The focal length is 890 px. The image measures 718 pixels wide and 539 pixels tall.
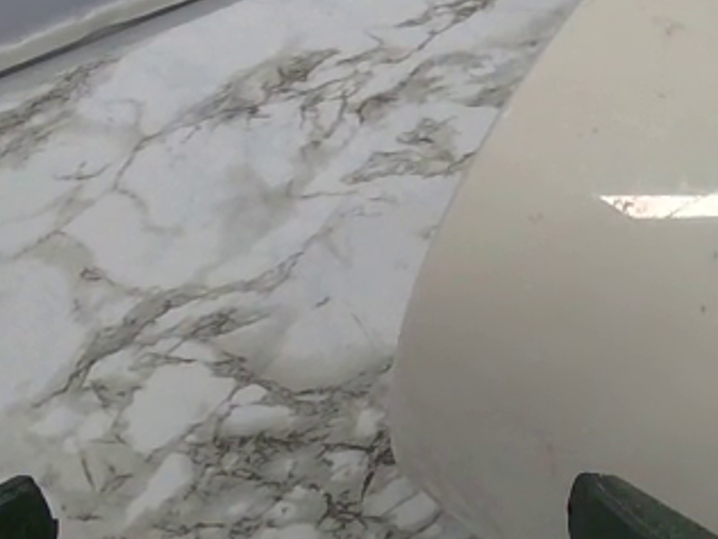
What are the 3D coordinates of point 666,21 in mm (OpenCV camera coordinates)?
(69, -55, 209)

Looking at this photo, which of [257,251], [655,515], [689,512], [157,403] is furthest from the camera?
[257,251]

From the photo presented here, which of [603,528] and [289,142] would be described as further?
[289,142]

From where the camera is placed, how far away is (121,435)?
43.2 cm

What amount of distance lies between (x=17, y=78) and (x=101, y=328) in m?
0.204

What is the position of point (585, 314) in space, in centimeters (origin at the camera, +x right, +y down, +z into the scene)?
(5.1, 1.1, 20.4)

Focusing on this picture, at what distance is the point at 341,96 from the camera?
541 mm

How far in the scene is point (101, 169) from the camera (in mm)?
527

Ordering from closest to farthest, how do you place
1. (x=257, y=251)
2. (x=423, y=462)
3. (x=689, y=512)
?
(x=689, y=512)
(x=423, y=462)
(x=257, y=251)

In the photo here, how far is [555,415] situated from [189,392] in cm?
26.4

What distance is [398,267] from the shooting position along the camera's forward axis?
0.472 metres

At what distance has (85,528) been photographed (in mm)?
406

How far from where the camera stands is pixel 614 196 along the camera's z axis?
200mm

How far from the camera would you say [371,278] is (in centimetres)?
46.9

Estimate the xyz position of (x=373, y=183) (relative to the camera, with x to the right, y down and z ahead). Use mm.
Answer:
(8, -46, 504)

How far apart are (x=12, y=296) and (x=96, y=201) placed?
2.86 inches

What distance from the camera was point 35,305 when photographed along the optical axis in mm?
477

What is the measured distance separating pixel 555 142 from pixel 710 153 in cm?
3.3

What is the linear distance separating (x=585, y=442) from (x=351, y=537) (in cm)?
20.7

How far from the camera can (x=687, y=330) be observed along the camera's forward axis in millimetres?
191

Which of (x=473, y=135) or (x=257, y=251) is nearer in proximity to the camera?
(x=257, y=251)

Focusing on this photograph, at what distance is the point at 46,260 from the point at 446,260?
1.100 feet

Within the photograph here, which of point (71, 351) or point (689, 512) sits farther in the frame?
point (71, 351)
